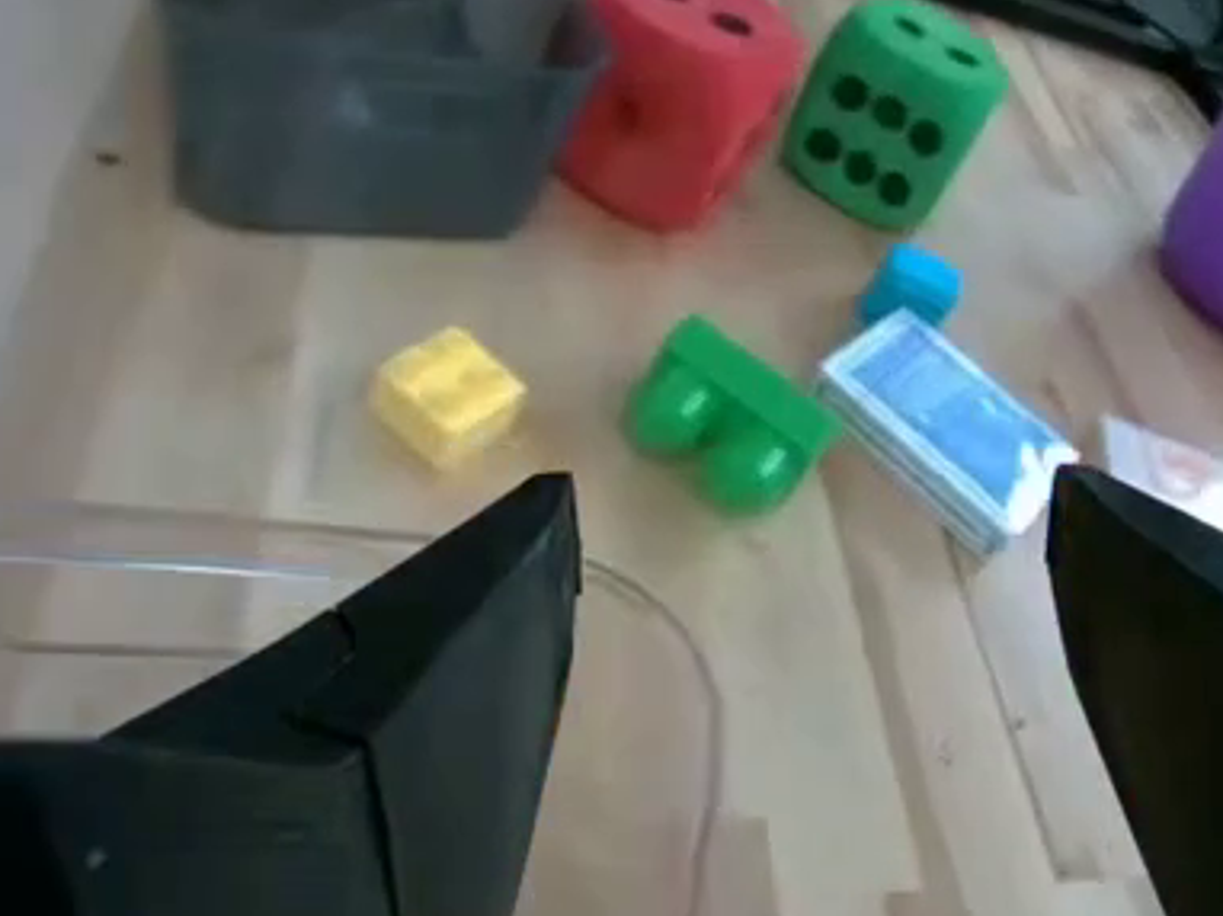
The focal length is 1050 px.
1. Compare the depth of the blue brick at pixel x=914, y=280 and the yellow brick at pixel x=443, y=392. Which is farther?
the blue brick
2. What is the depth value of the green brick at pixel x=907, y=84? [millimetres]
approximately 446 millimeters
3. gripper aperture needed for the yellow brick at pixel x=443, y=392? [millimetres]
approximately 36 millimeters
